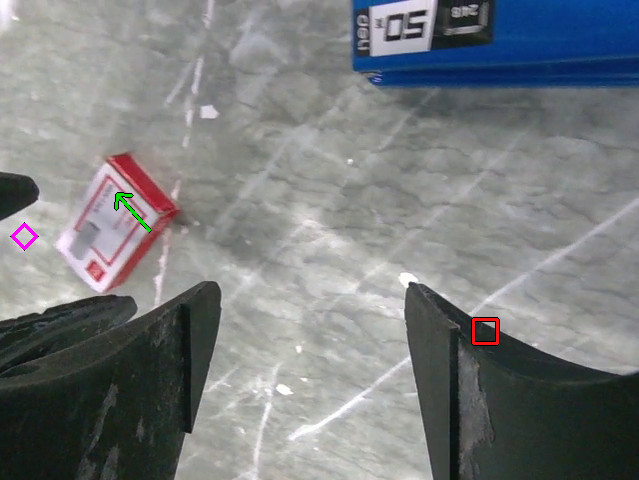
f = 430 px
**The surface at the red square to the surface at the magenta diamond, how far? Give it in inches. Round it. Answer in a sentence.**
That's roughly 11in.

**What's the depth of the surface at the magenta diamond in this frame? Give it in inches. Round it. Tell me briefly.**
Roughly 10in.

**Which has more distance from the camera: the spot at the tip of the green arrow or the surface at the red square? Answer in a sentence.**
That would be the spot at the tip of the green arrow.

